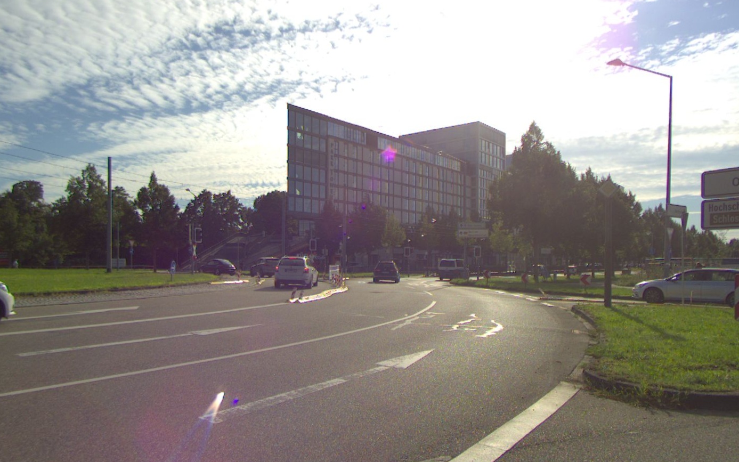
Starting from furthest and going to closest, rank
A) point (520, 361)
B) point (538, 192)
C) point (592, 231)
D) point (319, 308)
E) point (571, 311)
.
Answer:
point (592, 231)
point (538, 192)
point (571, 311)
point (319, 308)
point (520, 361)

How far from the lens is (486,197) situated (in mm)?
51642

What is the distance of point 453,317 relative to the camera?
12.9 meters

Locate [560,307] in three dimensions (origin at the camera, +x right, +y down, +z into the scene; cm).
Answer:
(581, 228, 1657)

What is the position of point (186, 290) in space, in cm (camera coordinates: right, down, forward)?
(-656, 203, 1815)

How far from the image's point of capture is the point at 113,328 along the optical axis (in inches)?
361

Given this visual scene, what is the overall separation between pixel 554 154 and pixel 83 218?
5409cm

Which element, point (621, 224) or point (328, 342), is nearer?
point (328, 342)

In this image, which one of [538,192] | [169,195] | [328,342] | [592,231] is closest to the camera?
[328,342]

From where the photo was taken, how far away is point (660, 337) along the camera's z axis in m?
9.16

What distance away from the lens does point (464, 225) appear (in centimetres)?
4466

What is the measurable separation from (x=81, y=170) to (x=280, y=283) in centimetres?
5317

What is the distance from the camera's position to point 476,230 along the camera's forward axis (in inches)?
1753

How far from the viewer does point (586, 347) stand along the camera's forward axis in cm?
928

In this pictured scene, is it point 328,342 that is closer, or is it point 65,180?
point 328,342

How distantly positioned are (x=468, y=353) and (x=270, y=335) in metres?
3.27

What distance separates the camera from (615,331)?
9.98 meters

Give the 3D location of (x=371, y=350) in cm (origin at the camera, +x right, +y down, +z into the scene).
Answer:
(2, 178, 807)

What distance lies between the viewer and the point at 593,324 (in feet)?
39.1

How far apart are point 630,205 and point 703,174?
7253 centimetres

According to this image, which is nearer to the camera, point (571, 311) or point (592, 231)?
point (571, 311)

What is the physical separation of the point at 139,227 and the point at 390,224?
34051mm

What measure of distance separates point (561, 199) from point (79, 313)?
49.8 m
